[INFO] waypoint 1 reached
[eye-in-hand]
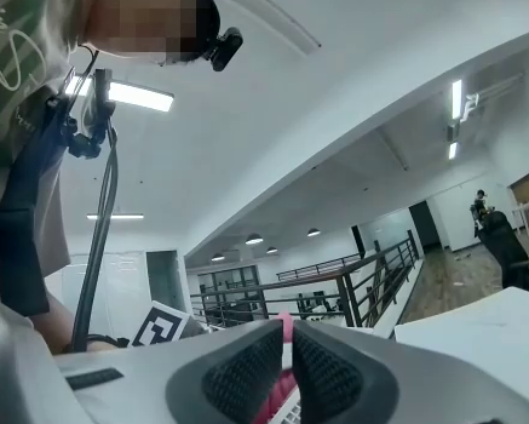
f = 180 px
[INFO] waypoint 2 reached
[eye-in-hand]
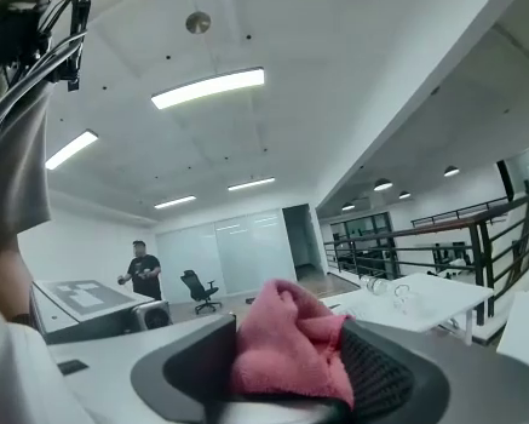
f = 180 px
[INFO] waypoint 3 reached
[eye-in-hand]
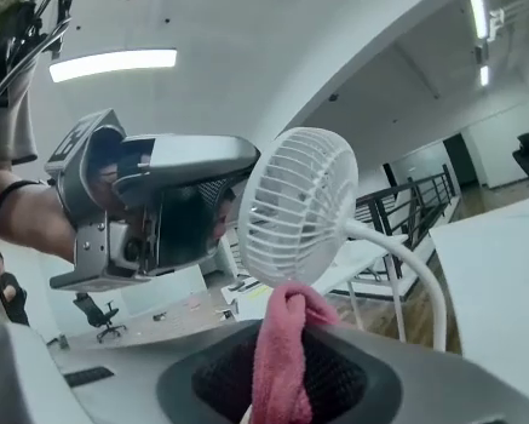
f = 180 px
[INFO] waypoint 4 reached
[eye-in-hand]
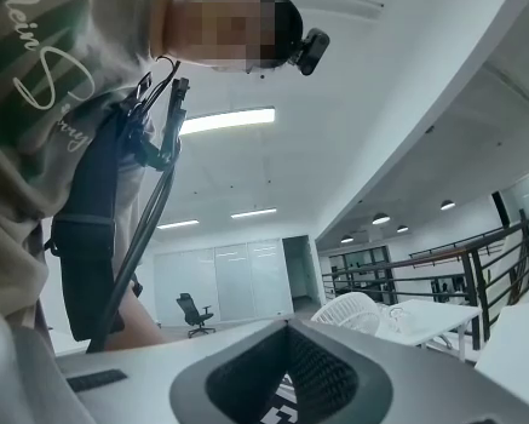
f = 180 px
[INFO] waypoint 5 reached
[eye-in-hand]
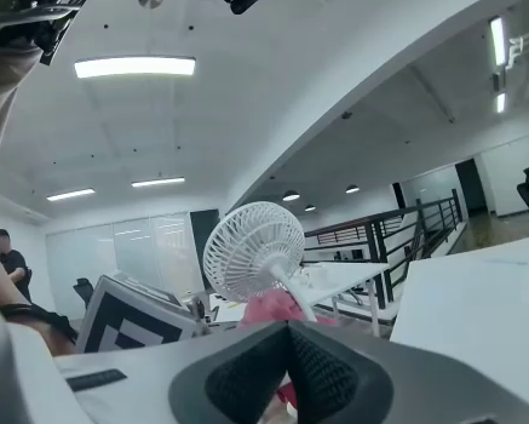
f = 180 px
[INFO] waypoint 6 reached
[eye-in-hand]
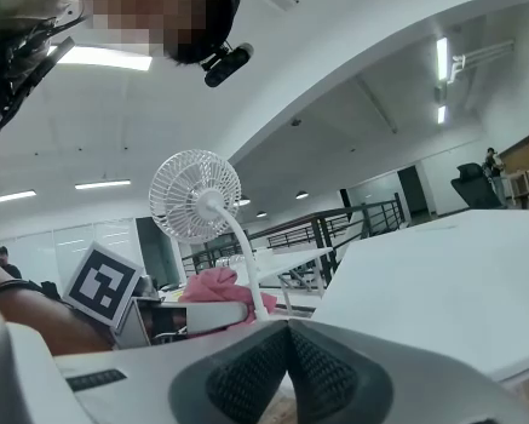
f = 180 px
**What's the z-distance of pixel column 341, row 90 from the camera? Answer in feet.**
10.1 feet

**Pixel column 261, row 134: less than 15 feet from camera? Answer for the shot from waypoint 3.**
Yep

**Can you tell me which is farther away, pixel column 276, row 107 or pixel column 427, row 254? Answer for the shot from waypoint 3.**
Pixel column 276, row 107

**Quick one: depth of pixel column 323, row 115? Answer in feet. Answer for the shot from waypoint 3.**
13.6 feet

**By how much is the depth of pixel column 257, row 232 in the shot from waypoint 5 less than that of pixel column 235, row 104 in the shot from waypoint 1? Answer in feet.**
7.6 feet

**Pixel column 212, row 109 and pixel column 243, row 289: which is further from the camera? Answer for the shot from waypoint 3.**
Pixel column 212, row 109

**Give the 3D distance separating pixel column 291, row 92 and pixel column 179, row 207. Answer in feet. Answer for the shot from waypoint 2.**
15.6 feet

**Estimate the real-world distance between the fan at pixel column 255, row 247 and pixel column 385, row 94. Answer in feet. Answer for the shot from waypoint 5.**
14.2 feet

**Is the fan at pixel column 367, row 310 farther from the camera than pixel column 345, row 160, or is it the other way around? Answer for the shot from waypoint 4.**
Pixel column 345, row 160

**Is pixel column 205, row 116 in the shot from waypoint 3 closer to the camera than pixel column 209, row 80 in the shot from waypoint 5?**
Nope

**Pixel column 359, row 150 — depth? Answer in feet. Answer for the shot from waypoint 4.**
7.8 feet

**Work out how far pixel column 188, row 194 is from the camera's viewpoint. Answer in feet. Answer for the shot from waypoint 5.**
17.1 feet

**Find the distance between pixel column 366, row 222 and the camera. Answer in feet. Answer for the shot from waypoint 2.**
17.7 feet

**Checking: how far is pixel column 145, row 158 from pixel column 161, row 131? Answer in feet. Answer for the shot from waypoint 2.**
3.7 feet

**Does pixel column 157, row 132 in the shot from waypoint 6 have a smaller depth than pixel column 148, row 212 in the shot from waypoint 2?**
Yep

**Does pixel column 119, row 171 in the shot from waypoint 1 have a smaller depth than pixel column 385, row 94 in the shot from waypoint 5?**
Nope

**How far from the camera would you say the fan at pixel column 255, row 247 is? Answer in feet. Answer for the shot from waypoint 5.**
0.7 feet

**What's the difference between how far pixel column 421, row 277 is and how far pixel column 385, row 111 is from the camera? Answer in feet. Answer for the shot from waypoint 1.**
6.5 feet

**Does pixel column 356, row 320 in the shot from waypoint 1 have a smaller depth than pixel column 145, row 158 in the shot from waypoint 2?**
Yep

